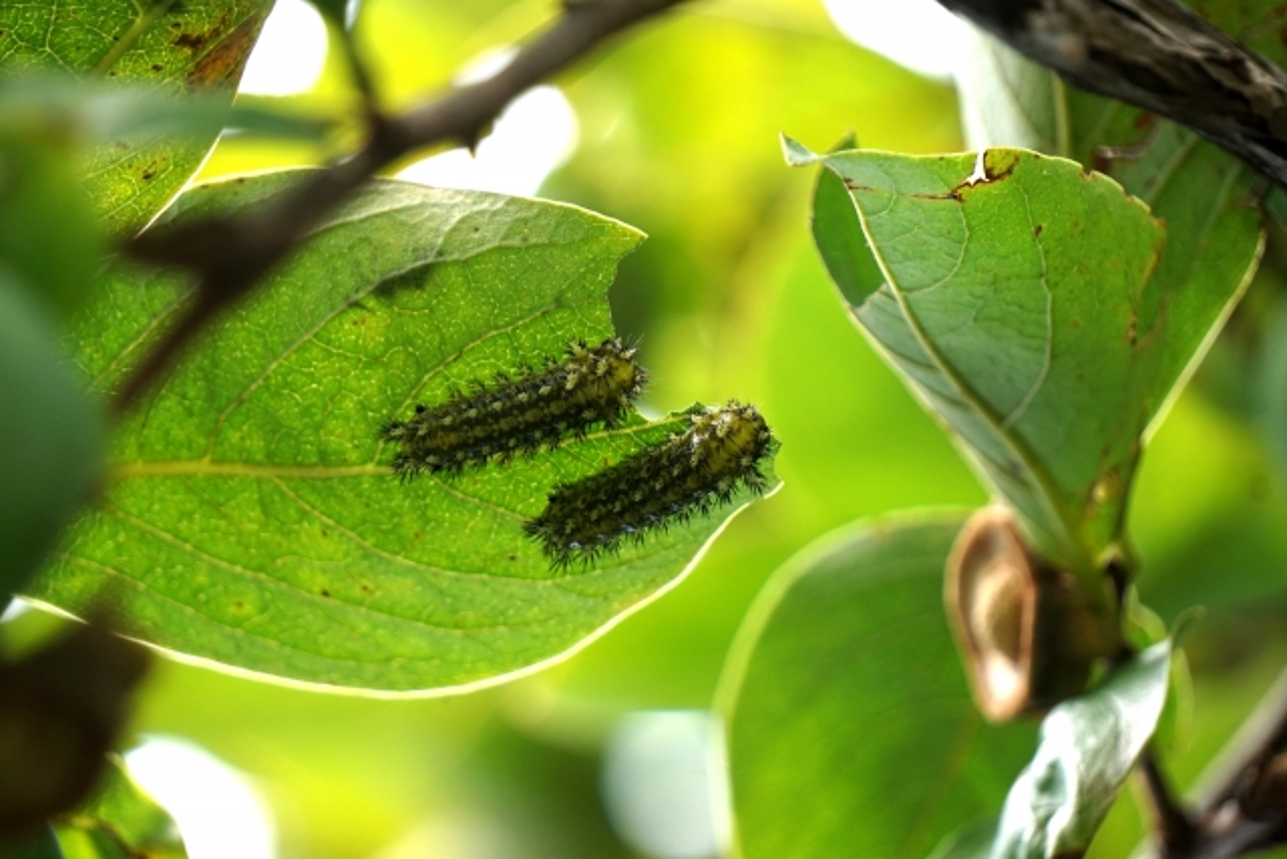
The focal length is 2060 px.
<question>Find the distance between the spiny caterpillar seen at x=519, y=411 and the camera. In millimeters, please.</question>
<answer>168 millimetres</answer>
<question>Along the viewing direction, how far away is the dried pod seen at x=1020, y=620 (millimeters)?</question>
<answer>193 millimetres</answer>
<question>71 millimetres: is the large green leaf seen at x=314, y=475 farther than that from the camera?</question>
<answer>Yes</answer>
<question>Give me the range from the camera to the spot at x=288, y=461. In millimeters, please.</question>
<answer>168 millimetres</answer>
